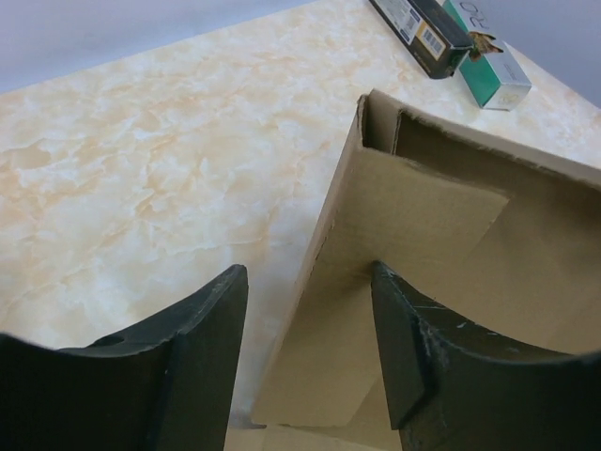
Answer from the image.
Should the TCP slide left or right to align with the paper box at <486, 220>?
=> right
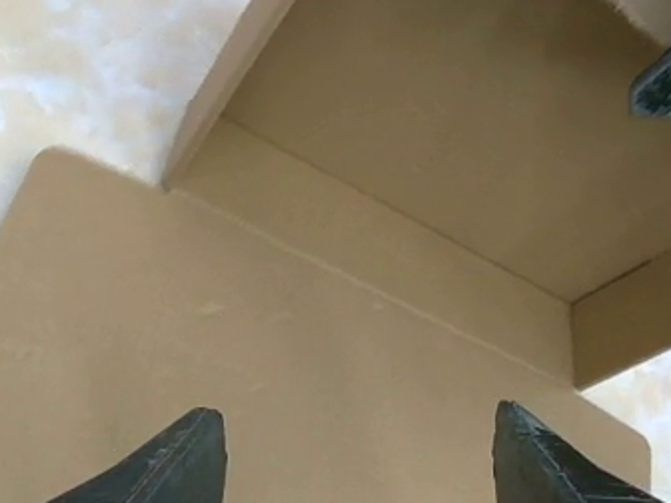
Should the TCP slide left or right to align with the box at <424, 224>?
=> right
